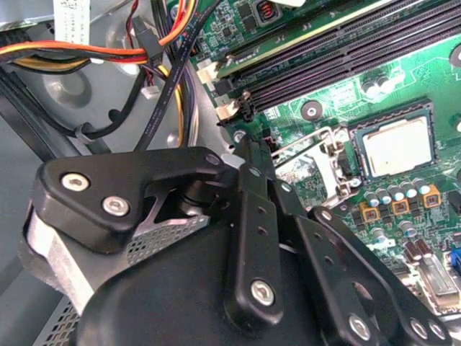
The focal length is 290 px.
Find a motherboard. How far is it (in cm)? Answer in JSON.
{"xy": [348, 86], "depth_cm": 15.2}
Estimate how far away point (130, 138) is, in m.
0.197
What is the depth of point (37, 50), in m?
0.114
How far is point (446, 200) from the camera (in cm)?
18.5
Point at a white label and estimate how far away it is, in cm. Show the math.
Position in the image: (70, 12)
Opposite edges: (55, 22), (89, 22)
Apparent size = 89 - 55 = 34 px
True size ~ 1.3 cm
Depth = focal length * true size / apparent size = 290 * 1.3 / 34 = 11.1 cm
